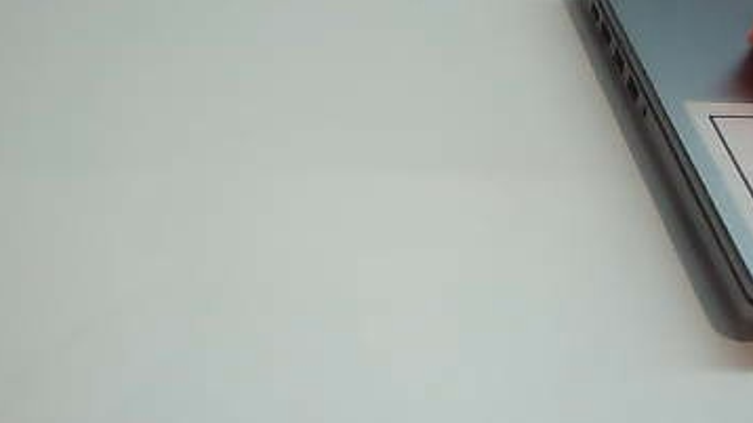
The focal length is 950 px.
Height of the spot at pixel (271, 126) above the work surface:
0 millimeters
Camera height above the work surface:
204 millimeters
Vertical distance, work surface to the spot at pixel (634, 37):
21 millimeters
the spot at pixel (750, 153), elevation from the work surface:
21 millimeters
